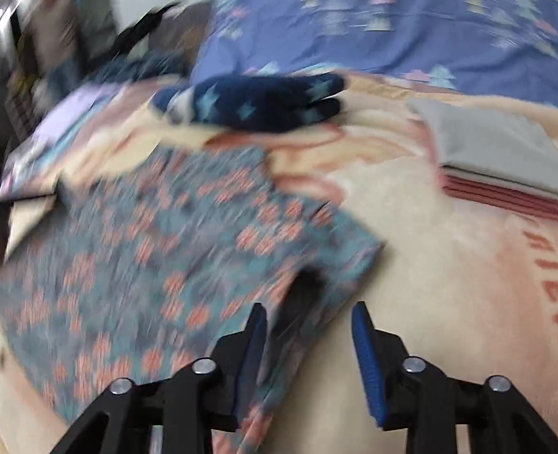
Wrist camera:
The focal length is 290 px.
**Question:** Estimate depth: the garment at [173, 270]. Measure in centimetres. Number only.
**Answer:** 23.6

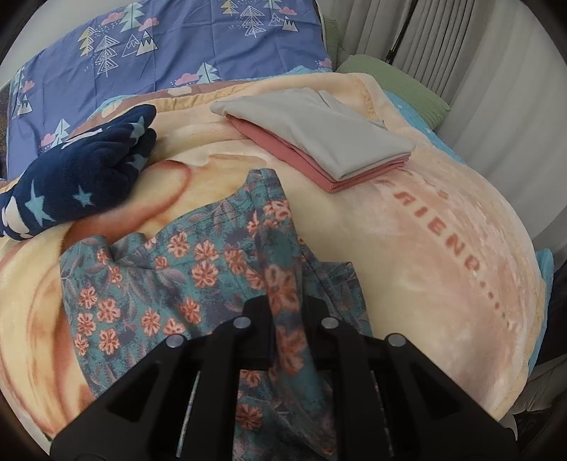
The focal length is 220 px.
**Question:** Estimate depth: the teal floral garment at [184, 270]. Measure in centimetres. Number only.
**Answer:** 13.9

